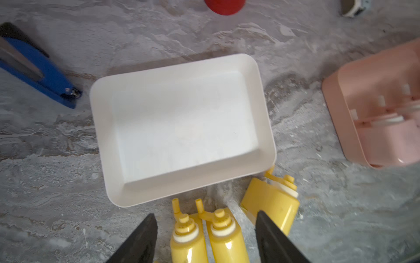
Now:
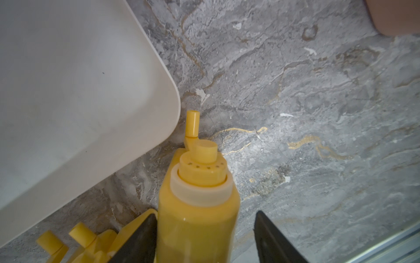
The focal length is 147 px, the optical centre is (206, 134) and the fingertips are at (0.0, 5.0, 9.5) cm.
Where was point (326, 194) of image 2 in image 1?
[321, 235]
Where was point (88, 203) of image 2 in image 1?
[194, 192]
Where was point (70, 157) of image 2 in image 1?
[201, 163]
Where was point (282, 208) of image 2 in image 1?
[296, 236]
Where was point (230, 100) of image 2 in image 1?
[282, 163]
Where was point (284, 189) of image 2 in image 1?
[299, 223]
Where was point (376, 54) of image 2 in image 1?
[345, 167]
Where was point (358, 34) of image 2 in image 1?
[338, 156]
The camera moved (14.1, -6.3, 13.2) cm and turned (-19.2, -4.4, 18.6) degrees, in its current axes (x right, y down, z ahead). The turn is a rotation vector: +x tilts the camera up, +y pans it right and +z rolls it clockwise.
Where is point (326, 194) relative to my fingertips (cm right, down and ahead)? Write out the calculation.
Same point in image 1: (321, 235)
Lens distortion: small, but non-square pixels can throw off triangulation
Depth by eye ≈ 16.8 cm
Right of the camera ≈ 13.8 cm
Down from the camera ≈ 6.4 cm
From the fingertips = (right, down, depth) - fingertips = (13.8, 6.4, 16.8) - (0.0, 5.0, 9.5) = (13.8, 1.4, 7.3) cm
Would closing now pinch that exact spot? no
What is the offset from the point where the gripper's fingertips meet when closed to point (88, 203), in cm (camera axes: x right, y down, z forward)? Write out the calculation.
Same point in image 1: (194, 192)
Lens distortion: small
Corrected for the turn = (194, 192) rotated by (19.2, 4.4, -18.6) degrees = (216, 140)
Disparity in x = 216 - 88 = 128 px
Pixels from centre = 216 - 206 = 10 px
Depth = (focal length · move right - pixels from centre · move ahead) / disparity = (147 · 14.1 - 10 · 13.2) / 128 = (2072.7 - 132) / 128 = 1940.7 / 128 = 15.2 cm
Right of the camera ≈ -12.2 cm
Down from the camera ≈ 6.7 cm
From the fingertips = (right, down, depth) - fingertips = (-12.2, 6.7, 15.2) - (0.0, 5.0, 9.5) = (-12.2, 1.7, 5.7) cm
Would closing now pinch that exact spot? no
